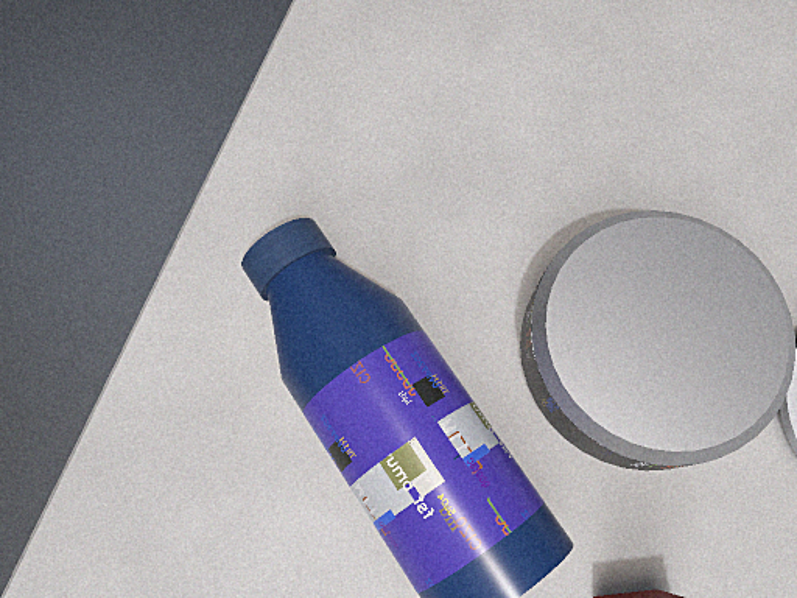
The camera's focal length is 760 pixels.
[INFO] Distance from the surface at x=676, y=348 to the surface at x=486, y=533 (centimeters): 9 centimetres
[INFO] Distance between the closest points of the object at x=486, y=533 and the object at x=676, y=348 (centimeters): 2 centimetres
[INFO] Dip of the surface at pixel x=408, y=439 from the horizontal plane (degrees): 4 degrees
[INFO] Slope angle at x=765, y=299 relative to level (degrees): 0 degrees
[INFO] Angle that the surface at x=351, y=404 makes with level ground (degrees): 24 degrees
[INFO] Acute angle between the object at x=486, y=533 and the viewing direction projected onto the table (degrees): 31 degrees
